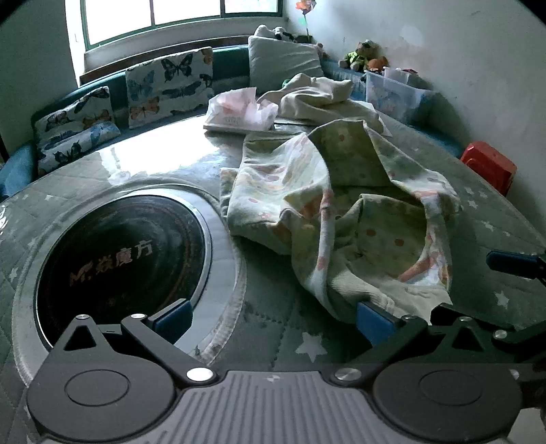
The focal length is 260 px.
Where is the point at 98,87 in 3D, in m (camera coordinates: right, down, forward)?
(-1.204, -1.029, 1.163)

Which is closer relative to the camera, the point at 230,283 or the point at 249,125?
the point at 230,283

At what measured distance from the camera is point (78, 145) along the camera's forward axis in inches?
43.24

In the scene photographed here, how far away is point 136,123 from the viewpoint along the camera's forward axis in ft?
4.422

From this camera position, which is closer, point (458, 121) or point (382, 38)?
point (458, 121)

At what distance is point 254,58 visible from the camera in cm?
150.8

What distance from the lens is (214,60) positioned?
1.451 metres

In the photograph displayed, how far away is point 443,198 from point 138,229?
0.334m

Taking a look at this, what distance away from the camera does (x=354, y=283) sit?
0.170 m

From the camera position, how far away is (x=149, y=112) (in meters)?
1.356

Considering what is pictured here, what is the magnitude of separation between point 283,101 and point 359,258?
39.4 cm

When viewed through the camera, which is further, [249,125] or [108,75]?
[108,75]

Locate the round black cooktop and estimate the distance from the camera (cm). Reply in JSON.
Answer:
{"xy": [119, 252], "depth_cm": 24.2}

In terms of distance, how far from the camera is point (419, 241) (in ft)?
0.779

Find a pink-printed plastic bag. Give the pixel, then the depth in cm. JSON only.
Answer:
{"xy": [238, 109], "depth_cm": 39.0}

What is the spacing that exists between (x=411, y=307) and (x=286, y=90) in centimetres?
50.0

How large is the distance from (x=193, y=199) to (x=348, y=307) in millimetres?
222

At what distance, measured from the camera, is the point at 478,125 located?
1.021 meters

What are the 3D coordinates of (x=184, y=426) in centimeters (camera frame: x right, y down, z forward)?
(-1.9, 3.8, 3.9)

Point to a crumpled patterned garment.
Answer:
(341,212)
